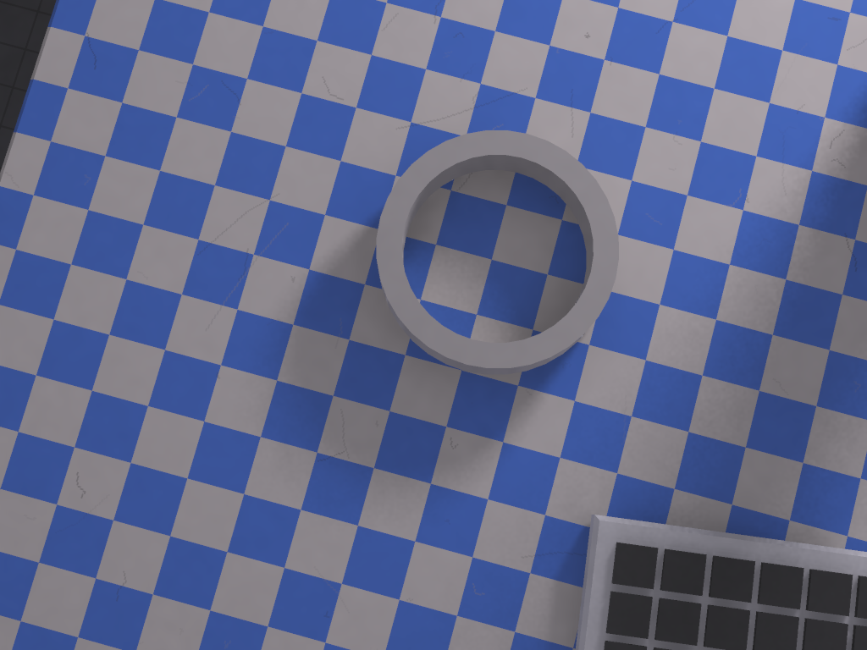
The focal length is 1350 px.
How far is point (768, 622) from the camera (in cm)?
52.1
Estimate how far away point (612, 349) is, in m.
0.55
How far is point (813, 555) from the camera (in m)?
0.53
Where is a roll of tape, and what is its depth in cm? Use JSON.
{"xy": [526, 162], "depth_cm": 54.4}
